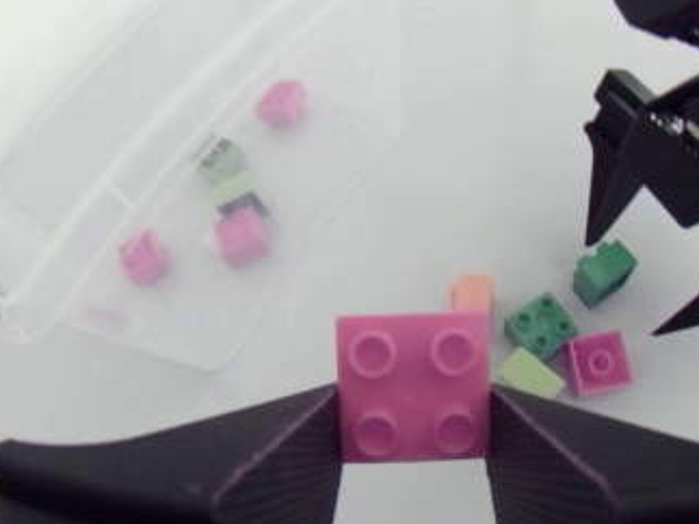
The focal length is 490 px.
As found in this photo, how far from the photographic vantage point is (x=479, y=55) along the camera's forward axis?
38.6 centimetres

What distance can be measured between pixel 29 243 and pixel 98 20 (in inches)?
5.96

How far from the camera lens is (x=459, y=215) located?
31.9 centimetres

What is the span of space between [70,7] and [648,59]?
0.653 m

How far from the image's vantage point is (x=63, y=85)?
272 millimetres

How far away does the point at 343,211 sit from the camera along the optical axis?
1.125ft

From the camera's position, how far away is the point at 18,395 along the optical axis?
0.347 meters

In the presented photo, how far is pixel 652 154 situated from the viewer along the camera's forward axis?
0.483 ft

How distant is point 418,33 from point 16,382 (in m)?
0.481

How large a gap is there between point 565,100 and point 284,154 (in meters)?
0.231

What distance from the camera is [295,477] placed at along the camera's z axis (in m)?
0.069

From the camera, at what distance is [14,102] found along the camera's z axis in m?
0.248

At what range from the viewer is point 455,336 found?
0.098 metres

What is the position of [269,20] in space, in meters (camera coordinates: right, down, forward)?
(-0.035, -0.097, 0.181)

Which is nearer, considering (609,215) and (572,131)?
(609,215)

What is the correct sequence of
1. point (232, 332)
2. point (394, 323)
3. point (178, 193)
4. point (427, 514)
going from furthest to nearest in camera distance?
point (232, 332) → point (427, 514) → point (178, 193) → point (394, 323)

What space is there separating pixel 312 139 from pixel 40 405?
30.9 cm

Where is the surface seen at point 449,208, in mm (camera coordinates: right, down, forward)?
(66, -36, 323)

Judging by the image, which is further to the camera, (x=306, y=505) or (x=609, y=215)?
(x=609, y=215)

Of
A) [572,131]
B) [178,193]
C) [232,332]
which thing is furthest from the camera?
[572,131]

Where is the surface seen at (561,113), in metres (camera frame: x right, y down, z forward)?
(0.160, -0.115, 0.338)

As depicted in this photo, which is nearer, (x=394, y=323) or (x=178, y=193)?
(x=394, y=323)

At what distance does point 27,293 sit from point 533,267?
0.887 ft
